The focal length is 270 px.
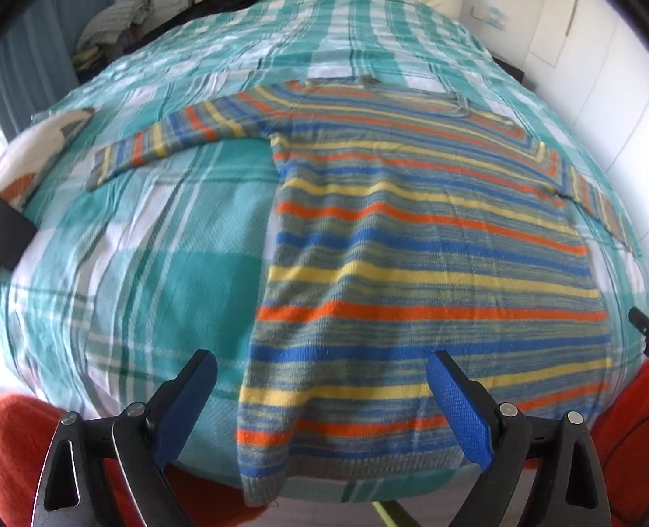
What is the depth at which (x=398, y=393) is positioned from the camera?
0.485 ft

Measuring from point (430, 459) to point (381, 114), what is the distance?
1.191 feet

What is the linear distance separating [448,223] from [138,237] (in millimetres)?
262

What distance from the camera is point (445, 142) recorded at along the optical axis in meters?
0.284

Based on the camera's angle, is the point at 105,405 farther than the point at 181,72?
No

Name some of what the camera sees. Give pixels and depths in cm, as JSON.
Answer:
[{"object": "plaid bedspread", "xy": [157, 267], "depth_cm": 17.6}, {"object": "striped sweater", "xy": [433, 267], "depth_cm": 18.6}]

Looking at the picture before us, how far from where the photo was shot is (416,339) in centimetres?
16.2

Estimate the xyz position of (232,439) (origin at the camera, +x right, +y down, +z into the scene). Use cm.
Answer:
(-5.7, 10.8, 13.4)

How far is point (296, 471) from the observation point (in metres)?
0.140

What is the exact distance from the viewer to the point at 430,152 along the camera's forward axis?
0.874 feet

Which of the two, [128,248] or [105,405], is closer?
[105,405]

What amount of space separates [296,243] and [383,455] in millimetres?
157

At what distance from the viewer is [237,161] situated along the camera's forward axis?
24.3cm

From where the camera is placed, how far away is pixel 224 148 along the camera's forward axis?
0.253 metres

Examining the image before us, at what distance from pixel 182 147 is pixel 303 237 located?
0.621 feet

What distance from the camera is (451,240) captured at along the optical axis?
200 mm

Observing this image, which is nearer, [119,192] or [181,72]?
[119,192]

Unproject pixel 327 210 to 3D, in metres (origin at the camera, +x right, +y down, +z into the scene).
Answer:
(0.003, -0.041, 0.206)
